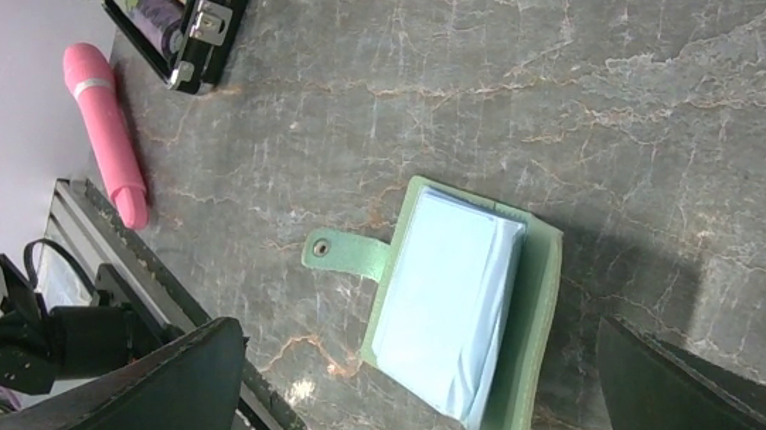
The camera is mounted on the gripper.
How far ahead of the fingertips is the sage-green bifold card holder at [540, 341], measured along the gripper's pointing direction in centimetres? No need to be exact.

2 cm

If we only count the gripper's forward direction, how far is the pale blue credit card at [450, 292] from the fingertips in centimetres? No need to be exact.

9 cm

Follow the gripper's pointing line: does it get within 4.2 cm of the sage-green bifold card holder at [540, 341]? Return a boolean.

false

